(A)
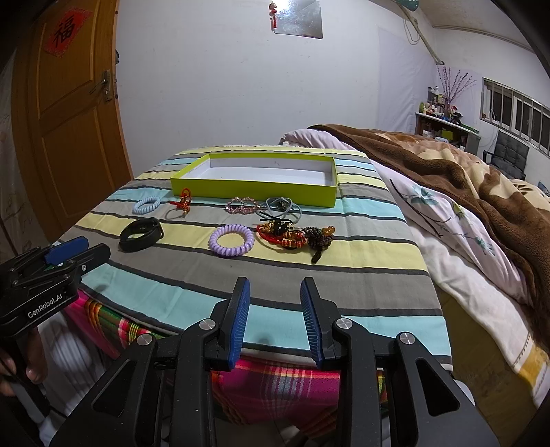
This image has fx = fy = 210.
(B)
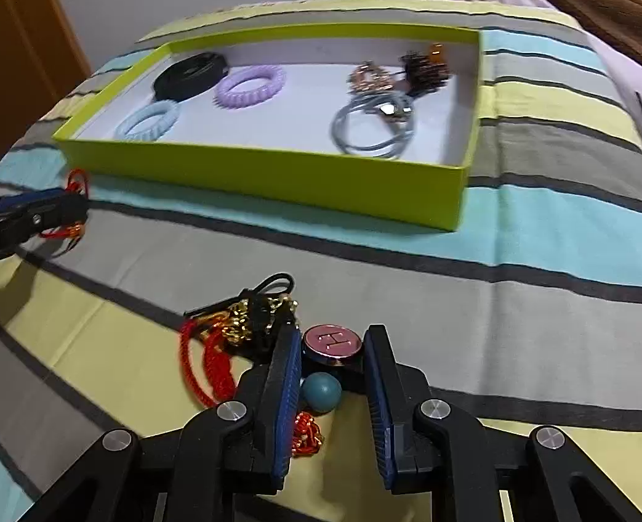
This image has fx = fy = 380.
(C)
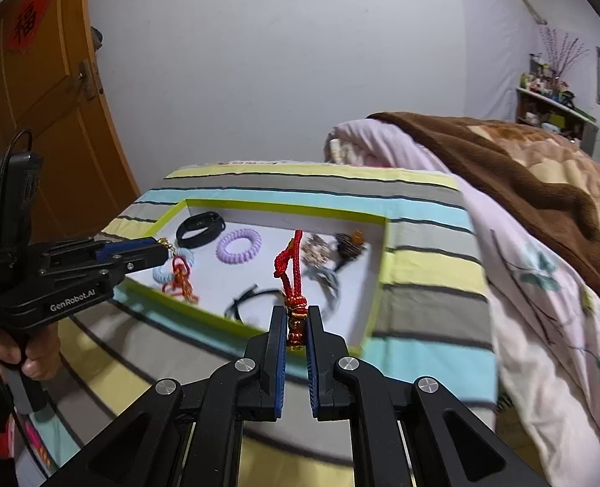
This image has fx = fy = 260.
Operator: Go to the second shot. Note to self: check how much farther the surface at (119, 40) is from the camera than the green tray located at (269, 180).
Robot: Approx. 0.914 m
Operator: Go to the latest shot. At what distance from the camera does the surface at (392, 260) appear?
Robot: Approx. 0.247 m
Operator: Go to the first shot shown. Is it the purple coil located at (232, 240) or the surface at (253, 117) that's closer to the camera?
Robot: The purple coil located at (232, 240)
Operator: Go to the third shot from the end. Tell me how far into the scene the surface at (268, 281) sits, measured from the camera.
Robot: Approx. 0.194 m
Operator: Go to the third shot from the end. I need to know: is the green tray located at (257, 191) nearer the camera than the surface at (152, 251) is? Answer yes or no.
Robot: No
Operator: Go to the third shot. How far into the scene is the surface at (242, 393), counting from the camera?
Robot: Approx. 0.068 m
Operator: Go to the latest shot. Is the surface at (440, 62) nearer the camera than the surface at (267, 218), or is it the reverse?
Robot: The surface at (267, 218)
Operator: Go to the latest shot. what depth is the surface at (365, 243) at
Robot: Approx. 0.270 m
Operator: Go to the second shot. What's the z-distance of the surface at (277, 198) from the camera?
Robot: Approx. 0.176 m
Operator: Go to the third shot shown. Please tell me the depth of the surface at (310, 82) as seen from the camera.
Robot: Approx. 1.134 m
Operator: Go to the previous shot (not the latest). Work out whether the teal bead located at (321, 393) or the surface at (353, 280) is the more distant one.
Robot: The surface at (353, 280)
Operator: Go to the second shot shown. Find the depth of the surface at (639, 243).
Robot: Approx. 0.124 m
